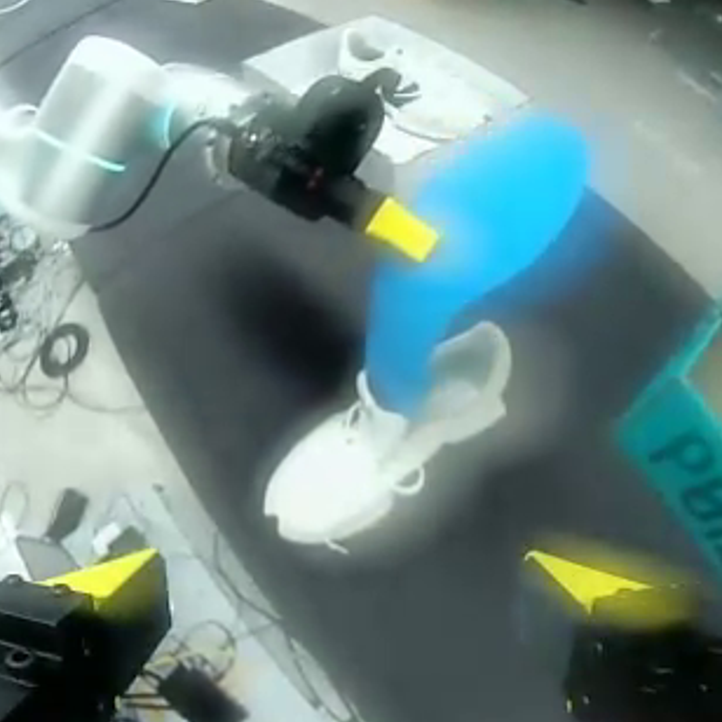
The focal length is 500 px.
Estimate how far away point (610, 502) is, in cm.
48.6
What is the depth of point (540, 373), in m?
0.551
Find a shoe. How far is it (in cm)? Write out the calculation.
Pixel: (343, 479)
Opposite edges: (280, 529), (501, 334)
Apparent size = sqrt((501 - 280)^2 + (529 - 334)^2) = 295 px
True size ≈ 27.2 cm
Depth = focal length * true size / apparent size = 500 * 27.2 / 295 = 46.1 cm
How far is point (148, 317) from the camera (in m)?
0.602
